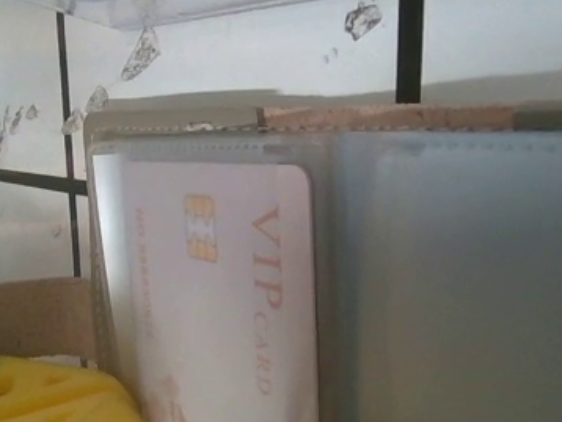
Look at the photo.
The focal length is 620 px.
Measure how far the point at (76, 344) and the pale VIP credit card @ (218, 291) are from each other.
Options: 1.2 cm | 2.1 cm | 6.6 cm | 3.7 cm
6.6 cm

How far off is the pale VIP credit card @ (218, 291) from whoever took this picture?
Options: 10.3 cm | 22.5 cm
10.3 cm

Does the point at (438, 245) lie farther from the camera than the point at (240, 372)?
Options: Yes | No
No

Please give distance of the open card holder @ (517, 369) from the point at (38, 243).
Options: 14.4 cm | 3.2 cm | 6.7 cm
14.4 cm

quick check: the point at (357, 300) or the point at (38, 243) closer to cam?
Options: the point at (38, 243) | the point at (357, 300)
the point at (357, 300)

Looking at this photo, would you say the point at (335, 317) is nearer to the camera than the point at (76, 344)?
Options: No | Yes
Yes

